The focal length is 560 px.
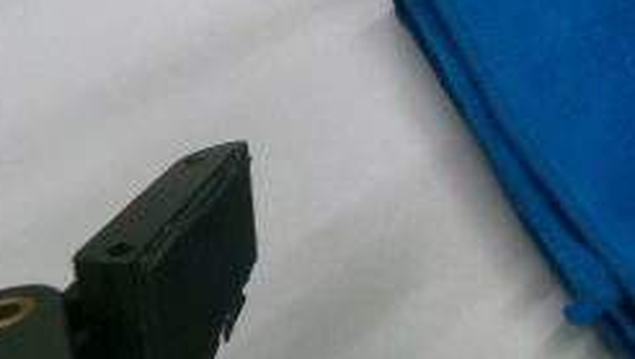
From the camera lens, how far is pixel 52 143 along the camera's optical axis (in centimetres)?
17.6

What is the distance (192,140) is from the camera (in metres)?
0.176

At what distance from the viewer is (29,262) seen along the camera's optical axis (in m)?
0.160

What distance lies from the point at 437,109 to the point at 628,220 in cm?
6.8

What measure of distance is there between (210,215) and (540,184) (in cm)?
10.6

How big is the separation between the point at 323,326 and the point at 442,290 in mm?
33

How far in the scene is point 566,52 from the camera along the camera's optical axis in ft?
0.565

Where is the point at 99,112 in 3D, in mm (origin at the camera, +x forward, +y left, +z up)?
(181, 65, 21)

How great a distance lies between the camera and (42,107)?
182mm

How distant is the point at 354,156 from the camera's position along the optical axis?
17.2cm

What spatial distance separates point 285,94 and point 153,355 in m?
0.122

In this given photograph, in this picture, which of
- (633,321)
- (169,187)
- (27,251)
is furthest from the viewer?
(27,251)

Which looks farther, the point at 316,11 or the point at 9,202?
the point at 316,11

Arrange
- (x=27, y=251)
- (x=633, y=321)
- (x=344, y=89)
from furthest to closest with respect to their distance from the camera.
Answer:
(x=344, y=89) → (x=27, y=251) → (x=633, y=321)

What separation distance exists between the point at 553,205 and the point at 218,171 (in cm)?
10.2

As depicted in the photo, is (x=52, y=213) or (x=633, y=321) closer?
(x=633, y=321)

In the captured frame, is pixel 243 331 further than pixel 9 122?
No

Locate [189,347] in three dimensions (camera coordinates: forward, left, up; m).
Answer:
(0.079, 0.016, -0.022)

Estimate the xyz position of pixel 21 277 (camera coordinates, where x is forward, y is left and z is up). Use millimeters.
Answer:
(158, 74, -25)

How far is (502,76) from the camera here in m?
0.166

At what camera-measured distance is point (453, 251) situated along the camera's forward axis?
15.8cm

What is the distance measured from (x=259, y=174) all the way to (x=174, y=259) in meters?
0.096

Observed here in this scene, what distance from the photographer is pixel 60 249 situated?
161 millimetres
